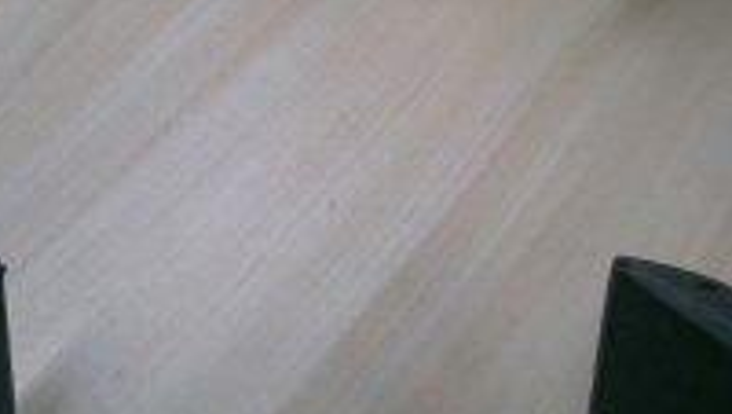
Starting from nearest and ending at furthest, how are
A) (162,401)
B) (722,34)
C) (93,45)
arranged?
(162,401) → (93,45) → (722,34)

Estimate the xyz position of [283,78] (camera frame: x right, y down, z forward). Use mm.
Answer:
(-16, -23, 147)

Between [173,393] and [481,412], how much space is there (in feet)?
0.16

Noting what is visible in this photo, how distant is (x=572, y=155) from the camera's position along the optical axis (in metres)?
0.15

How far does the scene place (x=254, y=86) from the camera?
145 mm

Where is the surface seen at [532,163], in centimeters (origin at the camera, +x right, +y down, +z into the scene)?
(2.9, -0.8, 15.1)

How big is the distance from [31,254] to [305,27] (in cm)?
6.8

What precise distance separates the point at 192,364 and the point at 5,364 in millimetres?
28

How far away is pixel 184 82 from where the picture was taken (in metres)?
0.14

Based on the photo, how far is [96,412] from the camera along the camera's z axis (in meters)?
0.11

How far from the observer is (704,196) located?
0.513 feet

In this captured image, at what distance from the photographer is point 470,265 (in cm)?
13.8

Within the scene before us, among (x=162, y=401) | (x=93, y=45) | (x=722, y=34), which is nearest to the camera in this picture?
(x=162, y=401)

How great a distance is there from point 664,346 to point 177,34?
0.10 m

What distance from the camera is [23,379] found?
4.35 inches

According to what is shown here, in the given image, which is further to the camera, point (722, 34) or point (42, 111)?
point (722, 34)

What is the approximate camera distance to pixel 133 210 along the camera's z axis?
128mm

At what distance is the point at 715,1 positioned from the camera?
0.595 feet

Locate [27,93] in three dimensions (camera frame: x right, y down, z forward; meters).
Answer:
(-0.059, -0.020, 0.133)

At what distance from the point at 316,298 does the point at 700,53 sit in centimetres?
9.7

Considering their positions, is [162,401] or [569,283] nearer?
[162,401]

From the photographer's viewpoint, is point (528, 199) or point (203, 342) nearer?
point (203, 342)
